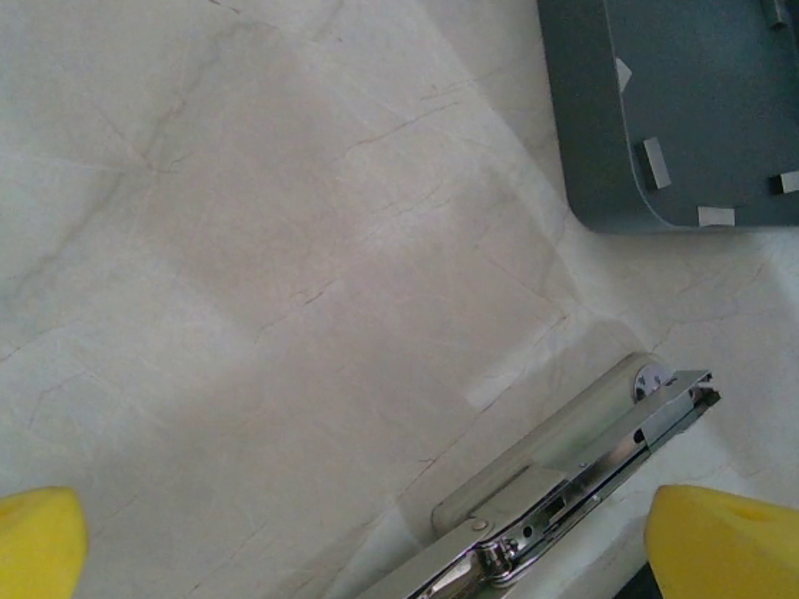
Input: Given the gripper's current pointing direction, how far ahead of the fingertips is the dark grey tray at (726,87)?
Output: 31 cm
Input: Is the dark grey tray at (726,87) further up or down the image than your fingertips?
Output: up
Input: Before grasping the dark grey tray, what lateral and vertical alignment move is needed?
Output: 23 cm to the right; 4 cm up
